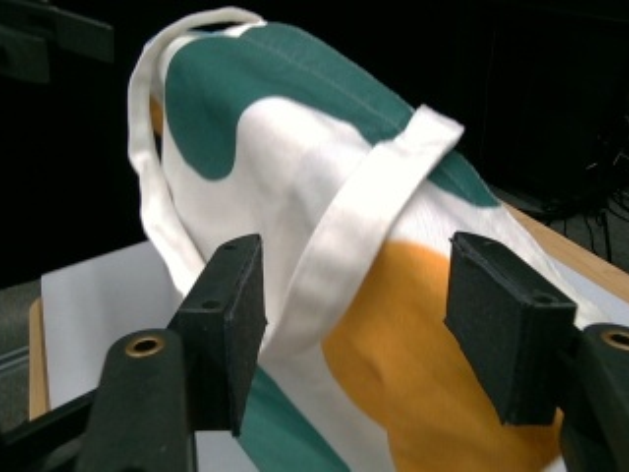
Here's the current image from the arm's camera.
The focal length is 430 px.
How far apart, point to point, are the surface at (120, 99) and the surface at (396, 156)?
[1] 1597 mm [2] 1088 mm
[2] 1088 mm
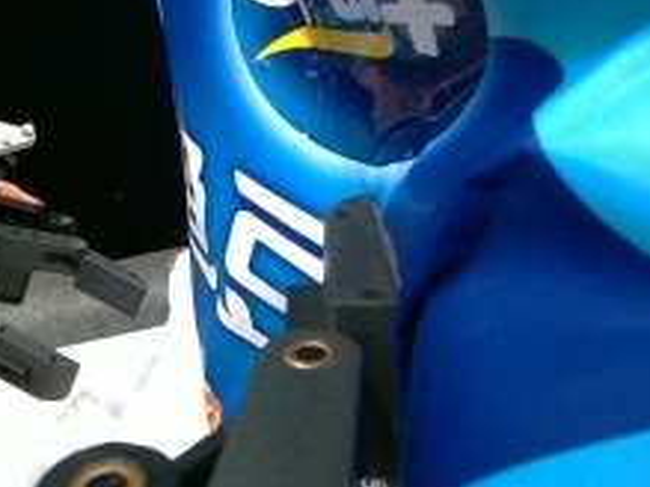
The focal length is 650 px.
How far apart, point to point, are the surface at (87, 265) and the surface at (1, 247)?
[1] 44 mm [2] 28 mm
[1] 44 mm
